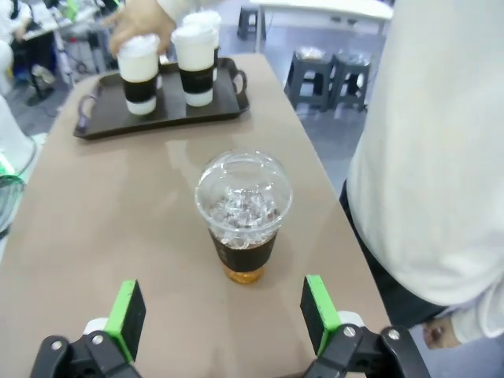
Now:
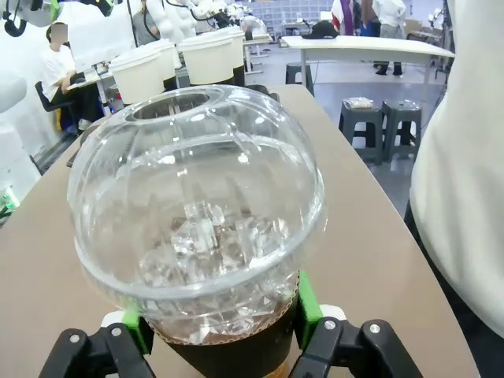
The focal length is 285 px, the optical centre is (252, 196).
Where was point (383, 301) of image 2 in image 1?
[316, 233]
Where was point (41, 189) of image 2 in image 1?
[49, 157]
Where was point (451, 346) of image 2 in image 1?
[356, 262]
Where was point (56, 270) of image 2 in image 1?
[96, 225]
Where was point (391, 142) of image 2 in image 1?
[338, 91]
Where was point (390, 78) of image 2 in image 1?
[344, 25]
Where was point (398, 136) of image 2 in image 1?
[344, 86]
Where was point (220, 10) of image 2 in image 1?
out of view
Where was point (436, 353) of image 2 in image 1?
[346, 264]
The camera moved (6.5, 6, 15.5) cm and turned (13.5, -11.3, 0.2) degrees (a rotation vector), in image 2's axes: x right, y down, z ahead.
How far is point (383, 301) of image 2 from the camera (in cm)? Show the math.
Match in image 1: (316, 233)
Lens distortion: too large to triangulate
Estimated depth ≈ 20.6 cm
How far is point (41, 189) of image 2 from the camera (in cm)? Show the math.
Match in image 1: (49, 157)
Lens distortion: too large to triangulate
Estimated depth ≈ 43.8 cm
